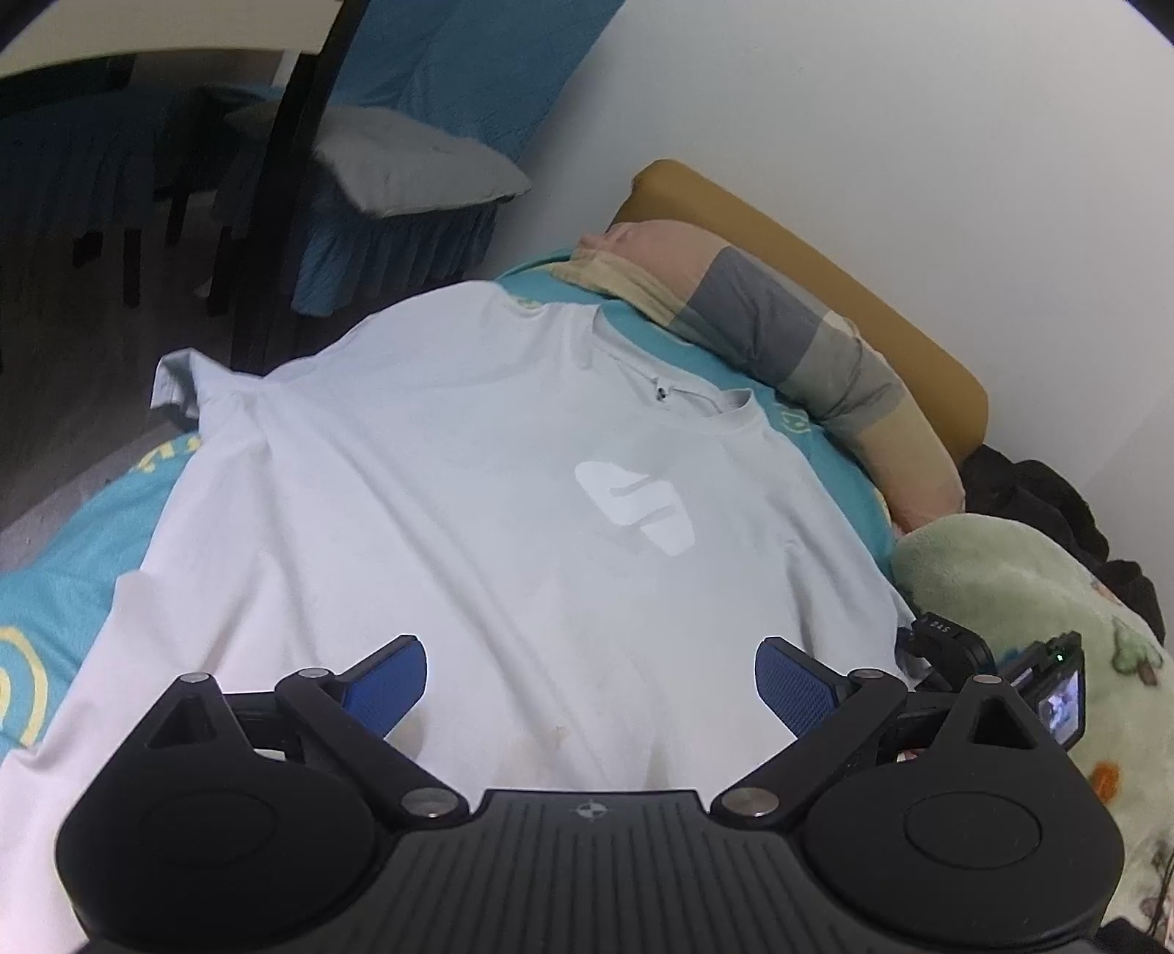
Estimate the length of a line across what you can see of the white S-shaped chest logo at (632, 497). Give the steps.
Physical span ~ 9.0 cm
Opposite edges: (577, 466), (694, 533)
Span in the image = sqrt((694 - 577)**2 + (533 - 466)**2) = 135 px
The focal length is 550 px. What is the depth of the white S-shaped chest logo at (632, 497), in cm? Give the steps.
Depth = focal length * physical span / span in the image = 550 * 9.0 / 135 = 36.7 cm
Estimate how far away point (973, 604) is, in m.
0.379
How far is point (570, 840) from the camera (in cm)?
5.3
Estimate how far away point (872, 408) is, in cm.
64.2
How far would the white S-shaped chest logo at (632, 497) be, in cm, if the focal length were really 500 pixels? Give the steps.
Depth = focal length * physical span / span in the image = 500 * 9.0 / 135 = 33.3 cm
